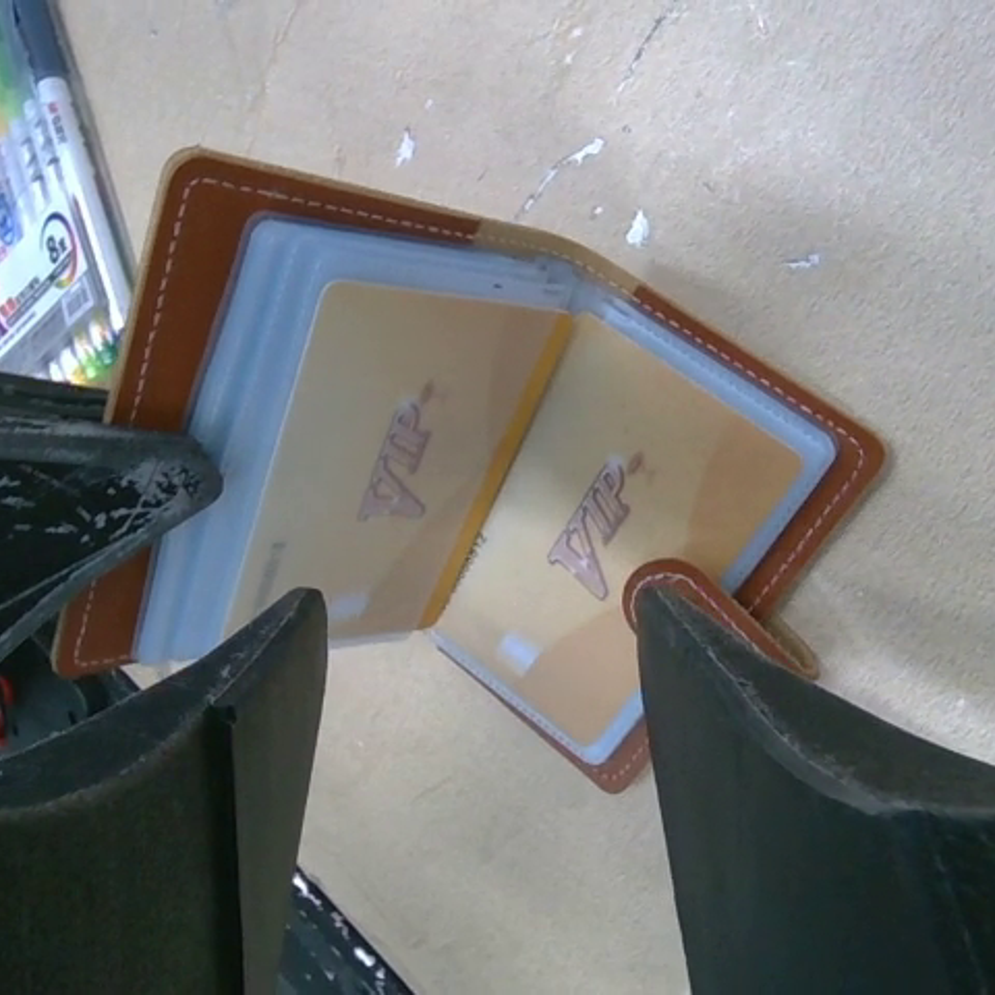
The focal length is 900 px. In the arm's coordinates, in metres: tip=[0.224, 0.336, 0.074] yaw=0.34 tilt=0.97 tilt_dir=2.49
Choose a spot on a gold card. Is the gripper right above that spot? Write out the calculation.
Gold card: pixel (425, 363)
Going straight down, the gripper lands at: (639, 559)
Gap right in the image ≈ -0.023 m
Gap up in the image ≈ 0.040 m
Image right, in the arm's axes = (cos(yaw), sin(yaw)) = (cos(0.34), sin(0.34)) = (0.943, 0.333)
Image up, in the arm's axes = (-sin(yaw), cos(yaw)) = (-0.333, 0.943)
Move = gap right × image right + gap up × image up = -0.023 × (0.943, 0.333) + 0.040 × (-0.333, 0.943) = (-0.035, 0.030) m
New position = tip + move = (0.224, 0.336) + (-0.035, 0.030) = (0.189, 0.366) m
Distance to move = √((-0.035)² + 0.030²) = 0.046 m
Lined up (within 0.02 m)? 0.046 ≥ 0.02, so no
